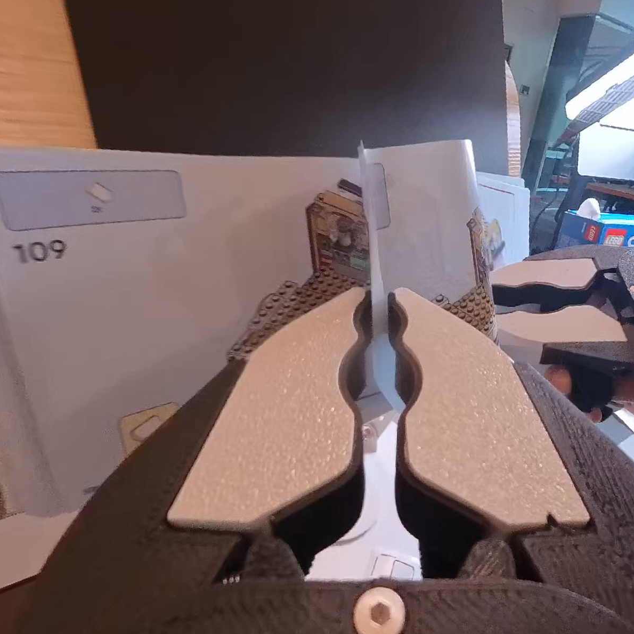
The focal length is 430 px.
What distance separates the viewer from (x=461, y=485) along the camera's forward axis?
0.216ft

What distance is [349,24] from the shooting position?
22.6cm

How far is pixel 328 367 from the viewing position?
0.310ft

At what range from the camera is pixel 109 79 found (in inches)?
6.84

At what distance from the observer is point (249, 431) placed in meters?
0.081

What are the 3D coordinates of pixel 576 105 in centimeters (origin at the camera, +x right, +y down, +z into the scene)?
(34.1, -27.4, 51.4)

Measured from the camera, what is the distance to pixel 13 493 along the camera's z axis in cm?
16.3

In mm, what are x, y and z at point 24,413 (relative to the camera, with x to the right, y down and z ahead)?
(-95, 33, 162)

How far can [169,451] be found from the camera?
79mm

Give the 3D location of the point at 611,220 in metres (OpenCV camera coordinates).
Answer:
(0.372, -0.120, 0.485)

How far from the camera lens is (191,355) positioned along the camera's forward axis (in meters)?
0.191

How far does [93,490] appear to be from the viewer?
0.580ft

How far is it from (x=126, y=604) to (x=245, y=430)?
0.030 m
